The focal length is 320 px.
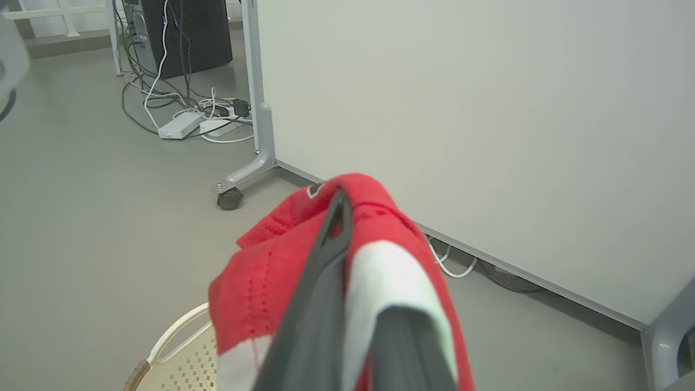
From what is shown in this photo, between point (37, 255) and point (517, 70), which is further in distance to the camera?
point (37, 255)

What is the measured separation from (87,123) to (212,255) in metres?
0.94

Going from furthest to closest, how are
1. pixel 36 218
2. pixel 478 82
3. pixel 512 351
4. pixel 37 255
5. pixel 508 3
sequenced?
pixel 36 218 → pixel 37 255 → pixel 512 351 → pixel 478 82 → pixel 508 3

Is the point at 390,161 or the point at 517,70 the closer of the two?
the point at 517,70

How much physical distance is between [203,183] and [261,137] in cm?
23.3

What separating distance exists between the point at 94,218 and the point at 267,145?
0.46 m

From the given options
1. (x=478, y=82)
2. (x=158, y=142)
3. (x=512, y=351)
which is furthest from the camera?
(x=158, y=142)

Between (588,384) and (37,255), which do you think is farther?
(37,255)

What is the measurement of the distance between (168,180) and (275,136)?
35.4 cm

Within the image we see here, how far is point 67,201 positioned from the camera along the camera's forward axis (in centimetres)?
83.2

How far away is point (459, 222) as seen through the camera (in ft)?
2.16

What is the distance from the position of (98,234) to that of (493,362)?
35.08 inches

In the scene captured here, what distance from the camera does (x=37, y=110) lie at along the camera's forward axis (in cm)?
126.2

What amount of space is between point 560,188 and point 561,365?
322 mm

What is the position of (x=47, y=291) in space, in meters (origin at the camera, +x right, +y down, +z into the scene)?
(-0.591, 0.190, 0.616)

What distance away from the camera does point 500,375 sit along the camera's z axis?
1.747 feet

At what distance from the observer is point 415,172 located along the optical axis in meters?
0.66

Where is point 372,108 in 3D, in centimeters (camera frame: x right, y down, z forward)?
(5.2, -18.3, 64.9)

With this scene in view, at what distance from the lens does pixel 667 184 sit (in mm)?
420

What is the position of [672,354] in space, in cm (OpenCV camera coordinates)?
(54.8, 27.0, 48.8)

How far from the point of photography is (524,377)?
1.748 ft

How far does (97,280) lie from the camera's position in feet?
2.12

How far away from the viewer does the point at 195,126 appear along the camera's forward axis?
119.6cm
